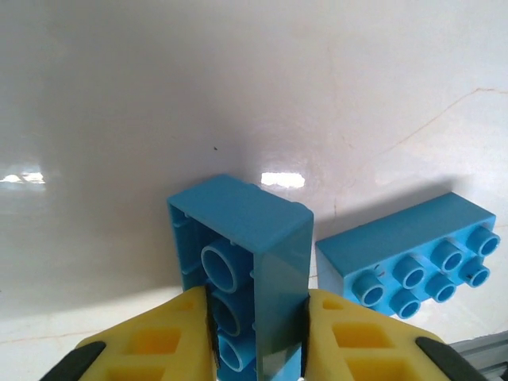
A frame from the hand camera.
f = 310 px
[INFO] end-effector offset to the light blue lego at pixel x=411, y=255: Right: 0.051 m, up: 0.007 m, forward: 0.016 m
